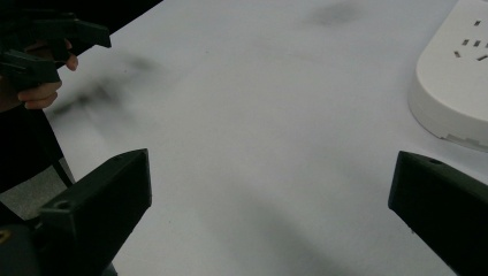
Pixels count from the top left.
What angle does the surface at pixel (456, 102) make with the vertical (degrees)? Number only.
89
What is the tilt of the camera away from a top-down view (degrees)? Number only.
42
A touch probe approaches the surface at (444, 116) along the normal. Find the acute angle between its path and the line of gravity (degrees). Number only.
88
